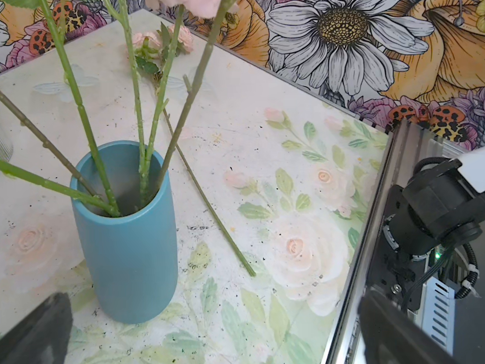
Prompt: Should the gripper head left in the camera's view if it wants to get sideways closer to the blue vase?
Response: yes

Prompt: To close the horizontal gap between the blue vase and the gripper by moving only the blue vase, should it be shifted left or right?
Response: right

